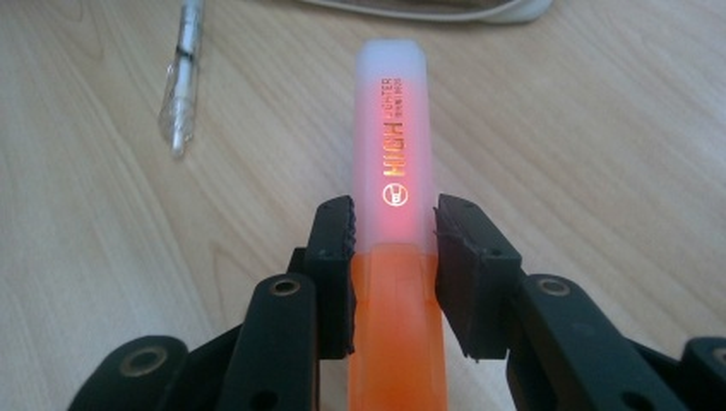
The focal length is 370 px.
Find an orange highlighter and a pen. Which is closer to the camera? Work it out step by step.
Orange highlighter: at (396, 372), depth: about 7.1 cm
Pen: at (180, 95), depth: about 18.3 cm
Compare the depths: 7.1 < 18.3
Closer to the camera: orange highlighter
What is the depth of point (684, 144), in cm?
16.5
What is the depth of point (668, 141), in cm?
16.6
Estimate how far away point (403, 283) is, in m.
0.077
